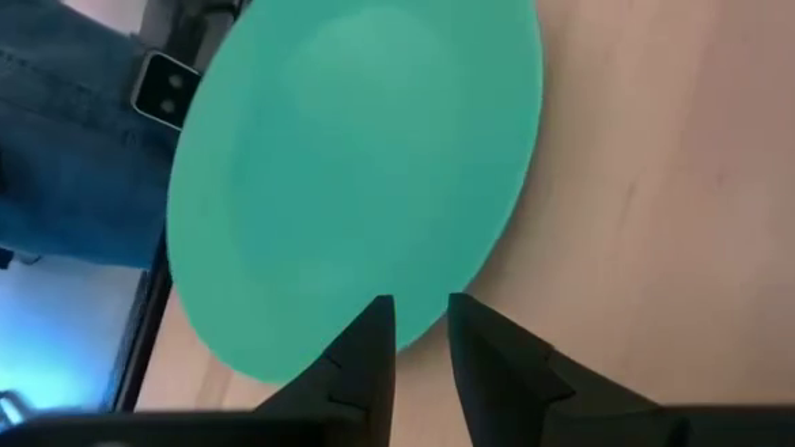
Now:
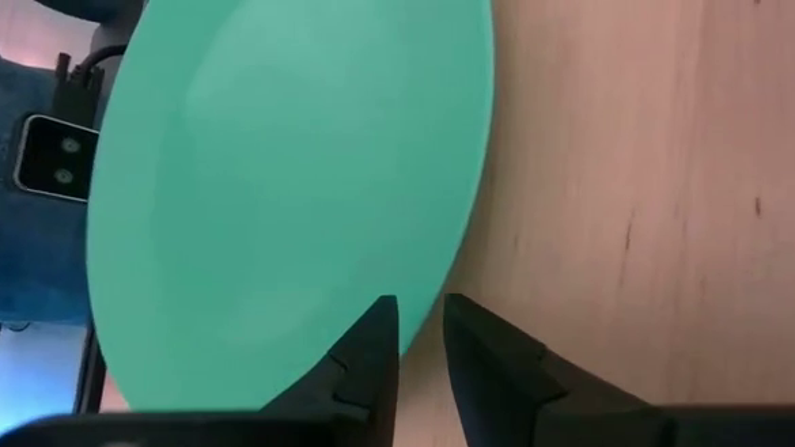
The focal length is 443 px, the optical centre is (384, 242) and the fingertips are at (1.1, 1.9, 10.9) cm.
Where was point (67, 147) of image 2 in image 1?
[173, 82]
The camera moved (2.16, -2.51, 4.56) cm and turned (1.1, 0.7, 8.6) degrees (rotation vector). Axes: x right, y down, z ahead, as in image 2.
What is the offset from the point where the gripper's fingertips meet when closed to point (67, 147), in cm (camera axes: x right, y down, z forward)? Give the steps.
In image 1: (173, 82)
Lens distortion: small
Without the rotation = (173, 82) rotated by (-1.1, -0.7, -8.6) degrees = (147, 124)
Disparity in x = 147 - 67 = 80 px
Pixels from centre = 147 - 384 = -237 px
Depth = (focal length · move right - pixels from centre · move ahead) / disparity = (443 · 2.16 - (-237) · 4.56) / 80 = (956.88 - (-1080.72)) / 80 = 2037.6 / 80 = 25.5 cm
Right of the camera ≈ -18.5 cm
Down from the camera ≈ -5.5 cm
Offset = (right, down, depth) - fingertips = (-18.5, -5.5, 25.5) - (1.1, 1.9, 10.9) = (-19.6, -7.4, 14.6) cm
Between the fingers? no
